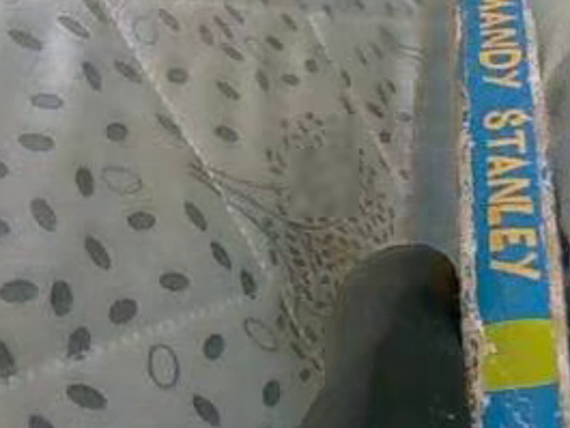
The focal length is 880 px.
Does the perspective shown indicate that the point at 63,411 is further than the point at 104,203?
No

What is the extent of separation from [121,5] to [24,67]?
0.049 m

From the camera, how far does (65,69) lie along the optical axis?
24.2 cm

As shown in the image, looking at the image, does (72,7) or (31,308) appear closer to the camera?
(31,308)

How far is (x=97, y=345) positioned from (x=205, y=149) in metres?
0.078

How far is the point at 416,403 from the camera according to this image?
0.064 meters

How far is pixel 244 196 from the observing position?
260 mm

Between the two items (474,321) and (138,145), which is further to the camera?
(138,145)

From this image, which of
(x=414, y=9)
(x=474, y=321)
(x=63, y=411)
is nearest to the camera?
(x=474, y=321)

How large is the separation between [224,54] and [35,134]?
0.086m

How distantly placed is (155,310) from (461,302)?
0.496 ft

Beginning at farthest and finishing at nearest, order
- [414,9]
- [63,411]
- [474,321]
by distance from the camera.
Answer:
[414,9]
[63,411]
[474,321]

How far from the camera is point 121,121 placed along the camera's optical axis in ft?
0.804

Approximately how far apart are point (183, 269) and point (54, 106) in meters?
0.052

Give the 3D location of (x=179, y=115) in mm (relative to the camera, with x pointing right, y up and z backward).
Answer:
(-29, 28, -261)

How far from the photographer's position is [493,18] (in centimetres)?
10.4

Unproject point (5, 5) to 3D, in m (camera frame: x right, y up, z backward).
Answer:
(-0.070, 0.053, -0.242)

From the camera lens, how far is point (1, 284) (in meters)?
0.195

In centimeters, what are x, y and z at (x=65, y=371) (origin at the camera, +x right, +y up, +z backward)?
(-4.5, -3.3, -19.3)

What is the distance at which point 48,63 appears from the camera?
240 mm

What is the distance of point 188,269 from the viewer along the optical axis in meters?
0.231

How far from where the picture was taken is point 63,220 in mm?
215
